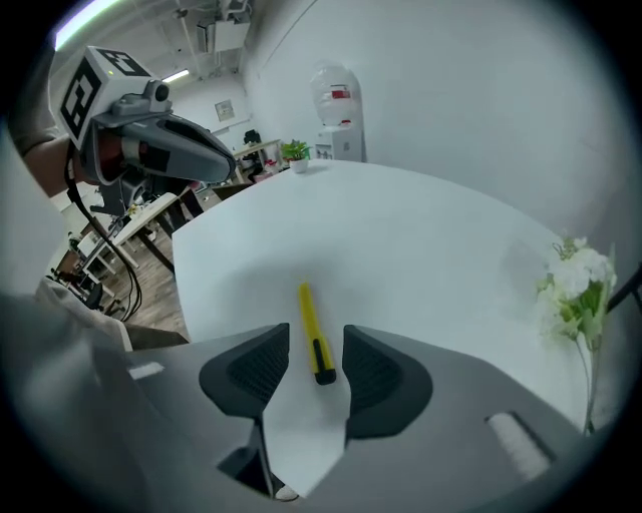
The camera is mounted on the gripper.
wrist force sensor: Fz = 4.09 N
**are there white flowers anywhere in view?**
Yes, there are white flowers on the right side.

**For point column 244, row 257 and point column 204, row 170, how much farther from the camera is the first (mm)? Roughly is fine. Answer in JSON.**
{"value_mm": 126}

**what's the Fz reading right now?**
4.09 N

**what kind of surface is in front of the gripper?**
a plain white tabletop

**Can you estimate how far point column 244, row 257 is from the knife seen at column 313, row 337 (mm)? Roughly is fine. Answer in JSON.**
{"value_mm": 164}

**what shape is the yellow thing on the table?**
long, thin and straight

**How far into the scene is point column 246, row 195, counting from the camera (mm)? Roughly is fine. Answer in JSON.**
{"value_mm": 400}

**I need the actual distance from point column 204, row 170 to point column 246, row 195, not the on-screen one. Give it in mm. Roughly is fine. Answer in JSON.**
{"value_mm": 342}

